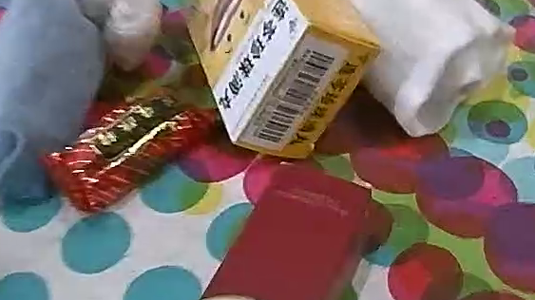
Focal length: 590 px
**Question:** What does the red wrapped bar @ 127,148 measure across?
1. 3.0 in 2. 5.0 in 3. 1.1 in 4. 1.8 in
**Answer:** 3

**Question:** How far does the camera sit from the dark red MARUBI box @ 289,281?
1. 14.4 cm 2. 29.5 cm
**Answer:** 1

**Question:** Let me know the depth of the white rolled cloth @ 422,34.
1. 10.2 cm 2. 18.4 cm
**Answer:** 2

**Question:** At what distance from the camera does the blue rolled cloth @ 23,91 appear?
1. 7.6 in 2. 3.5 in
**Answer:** 1

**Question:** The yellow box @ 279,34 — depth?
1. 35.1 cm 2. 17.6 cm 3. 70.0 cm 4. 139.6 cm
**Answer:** 2

